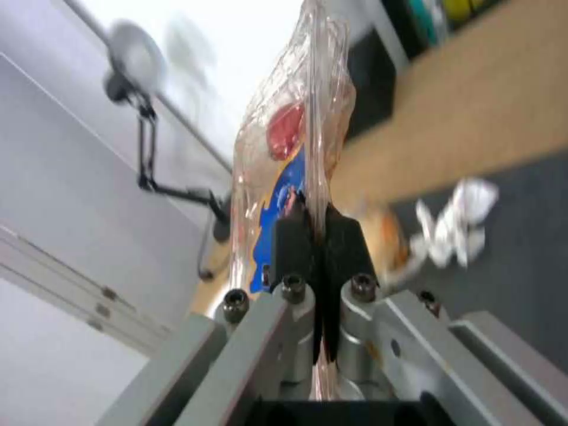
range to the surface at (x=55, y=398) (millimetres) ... 977
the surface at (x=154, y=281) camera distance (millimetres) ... 1135
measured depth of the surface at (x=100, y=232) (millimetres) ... 1044
